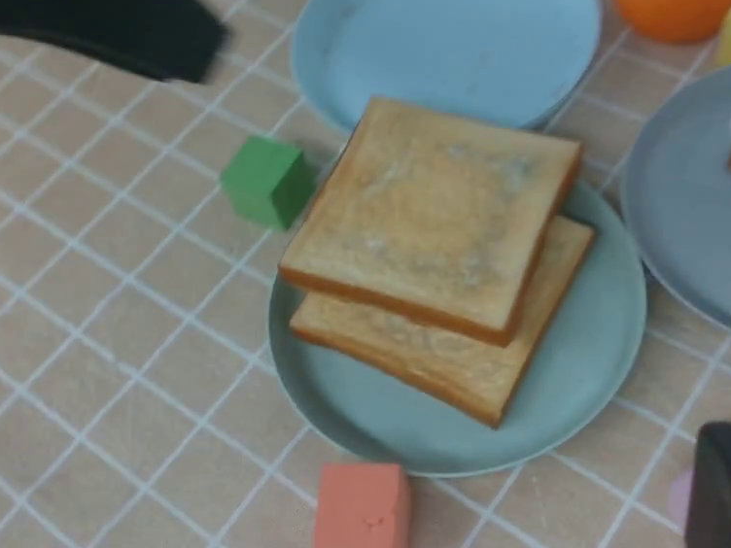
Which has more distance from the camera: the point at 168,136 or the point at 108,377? point at 168,136
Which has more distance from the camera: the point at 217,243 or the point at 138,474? point at 217,243
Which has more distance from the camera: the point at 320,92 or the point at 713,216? point at 320,92
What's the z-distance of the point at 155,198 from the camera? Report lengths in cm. 53.4
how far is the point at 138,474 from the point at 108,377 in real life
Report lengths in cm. 6.0
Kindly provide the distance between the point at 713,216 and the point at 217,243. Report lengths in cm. 27.1
